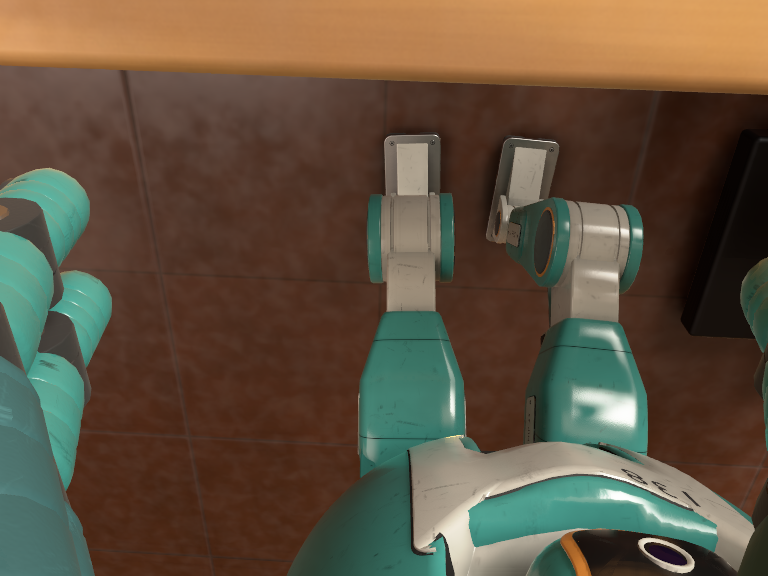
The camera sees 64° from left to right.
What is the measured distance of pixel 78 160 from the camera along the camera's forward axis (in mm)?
1136

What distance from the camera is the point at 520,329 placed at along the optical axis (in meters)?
1.279

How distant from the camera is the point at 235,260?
1.227 meters

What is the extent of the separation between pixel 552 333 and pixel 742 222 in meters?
0.582

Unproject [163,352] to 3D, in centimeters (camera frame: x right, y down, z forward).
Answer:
(-48.4, 14.2, 135.2)

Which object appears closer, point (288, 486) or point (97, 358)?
point (97, 358)

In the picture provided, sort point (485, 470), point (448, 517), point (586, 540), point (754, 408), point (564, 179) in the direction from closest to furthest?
point (586, 540) < point (448, 517) < point (485, 470) < point (564, 179) < point (754, 408)

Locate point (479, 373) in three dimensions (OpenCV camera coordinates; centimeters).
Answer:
(20.8, 18.6, 134.1)

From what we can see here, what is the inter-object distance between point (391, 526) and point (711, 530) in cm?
17.6

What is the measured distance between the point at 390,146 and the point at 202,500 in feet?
3.488

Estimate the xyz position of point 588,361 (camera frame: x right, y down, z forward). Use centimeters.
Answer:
(21.2, 7.6, 63.9)

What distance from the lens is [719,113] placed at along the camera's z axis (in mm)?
1041

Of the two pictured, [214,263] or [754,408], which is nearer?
[214,263]

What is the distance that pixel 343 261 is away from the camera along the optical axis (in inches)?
47.91

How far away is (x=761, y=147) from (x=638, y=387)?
0.592m

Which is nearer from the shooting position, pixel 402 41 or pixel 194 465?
pixel 402 41

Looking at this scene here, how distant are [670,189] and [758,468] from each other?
0.776m

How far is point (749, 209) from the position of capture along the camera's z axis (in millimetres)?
1040

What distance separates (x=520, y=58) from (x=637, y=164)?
89.1 cm

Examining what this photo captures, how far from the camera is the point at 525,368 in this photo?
52.31 inches

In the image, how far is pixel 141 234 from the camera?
3.961ft

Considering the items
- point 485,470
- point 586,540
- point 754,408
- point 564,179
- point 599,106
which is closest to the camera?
point 586,540

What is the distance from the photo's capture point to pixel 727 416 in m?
1.370
